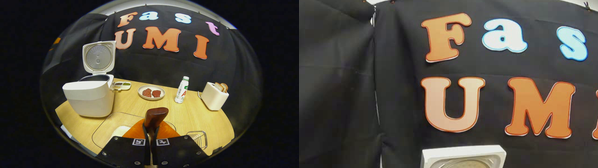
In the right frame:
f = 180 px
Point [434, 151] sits 352 mm from the camera.
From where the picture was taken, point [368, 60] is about 959 mm away.
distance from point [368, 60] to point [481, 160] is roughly 863 mm
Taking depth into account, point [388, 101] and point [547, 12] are 1108 mm apart.
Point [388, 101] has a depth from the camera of 953 mm.
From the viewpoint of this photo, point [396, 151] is 906 mm away.
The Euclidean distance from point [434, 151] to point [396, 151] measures 667 mm.
